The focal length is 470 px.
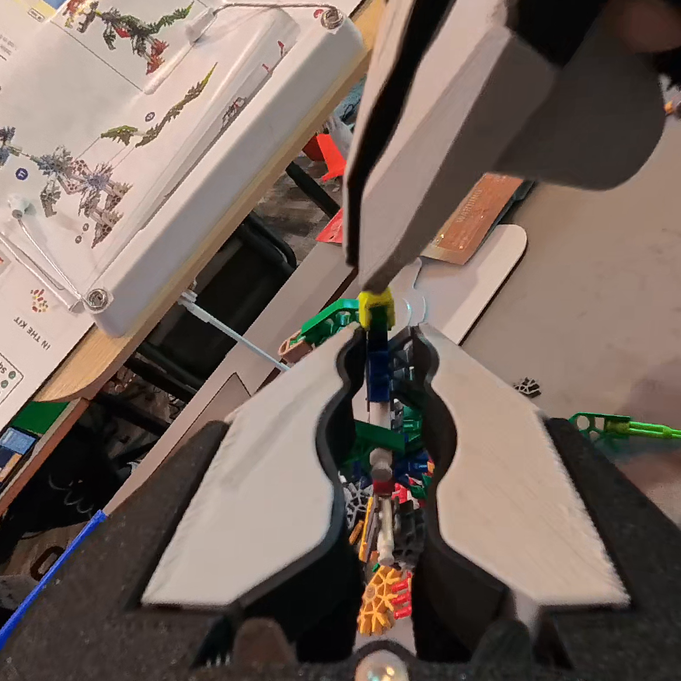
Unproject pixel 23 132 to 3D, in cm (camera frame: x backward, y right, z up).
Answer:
(-30.3, -17.8, 11.6)

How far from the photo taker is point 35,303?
28.6cm

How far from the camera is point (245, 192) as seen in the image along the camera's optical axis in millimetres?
275

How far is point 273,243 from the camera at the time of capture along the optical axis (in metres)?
1.57

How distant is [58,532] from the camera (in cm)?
269.8

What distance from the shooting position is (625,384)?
0.672 feet

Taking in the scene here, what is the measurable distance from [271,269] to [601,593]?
146.1 cm

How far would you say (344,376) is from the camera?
0.360 feet

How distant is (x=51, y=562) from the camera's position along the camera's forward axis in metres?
2.21

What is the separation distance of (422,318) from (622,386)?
0.16m

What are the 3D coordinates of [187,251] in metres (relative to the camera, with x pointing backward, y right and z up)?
(-0.269, -0.080, 0.046)

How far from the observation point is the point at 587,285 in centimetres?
25.8

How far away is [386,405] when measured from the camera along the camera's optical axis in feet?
0.46

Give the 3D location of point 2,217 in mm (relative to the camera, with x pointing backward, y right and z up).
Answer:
(-296, -188, 67)
